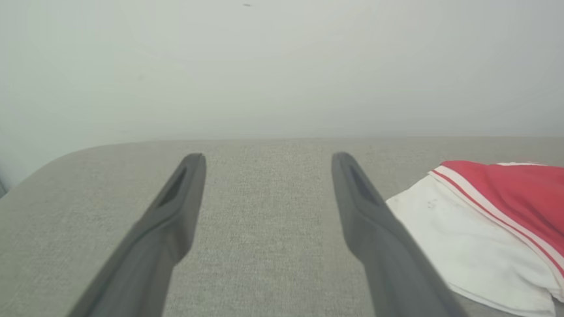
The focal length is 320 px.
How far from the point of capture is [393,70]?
1.790 feet

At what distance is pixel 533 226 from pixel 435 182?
9.4 cm

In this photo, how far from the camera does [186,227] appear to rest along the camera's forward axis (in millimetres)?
83

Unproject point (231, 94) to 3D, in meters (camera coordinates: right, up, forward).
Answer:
(-0.095, 0.119, 0.581)

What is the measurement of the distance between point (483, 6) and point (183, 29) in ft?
1.60

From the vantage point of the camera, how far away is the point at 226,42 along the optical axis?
53.2cm

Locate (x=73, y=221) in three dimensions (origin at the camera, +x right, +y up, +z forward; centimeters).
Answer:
(-20.3, -6.1, 30.8)

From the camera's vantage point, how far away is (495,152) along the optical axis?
0.39 m

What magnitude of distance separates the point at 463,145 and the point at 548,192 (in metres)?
0.17

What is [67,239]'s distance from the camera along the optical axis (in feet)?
0.94

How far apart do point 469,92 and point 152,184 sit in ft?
1.77

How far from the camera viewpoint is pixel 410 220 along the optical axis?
0.919 feet

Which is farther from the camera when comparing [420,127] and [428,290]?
[420,127]

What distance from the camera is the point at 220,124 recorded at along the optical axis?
61.6cm

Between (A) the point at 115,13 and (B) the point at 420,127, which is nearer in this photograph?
(A) the point at 115,13

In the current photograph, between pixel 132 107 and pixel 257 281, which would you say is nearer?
pixel 257 281

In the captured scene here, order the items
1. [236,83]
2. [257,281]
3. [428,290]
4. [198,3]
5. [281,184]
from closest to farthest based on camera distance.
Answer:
[428,290] → [257,281] → [281,184] → [198,3] → [236,83]

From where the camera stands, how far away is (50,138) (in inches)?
25.74

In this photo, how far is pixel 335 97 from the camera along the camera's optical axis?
576mm

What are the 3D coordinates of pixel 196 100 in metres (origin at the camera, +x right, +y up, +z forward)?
(-0.162, 0.109, 0.592)

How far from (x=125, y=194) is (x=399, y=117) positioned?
474 mm

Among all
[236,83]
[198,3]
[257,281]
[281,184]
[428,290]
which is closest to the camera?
[428,290]

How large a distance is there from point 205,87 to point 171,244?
1.753 feet
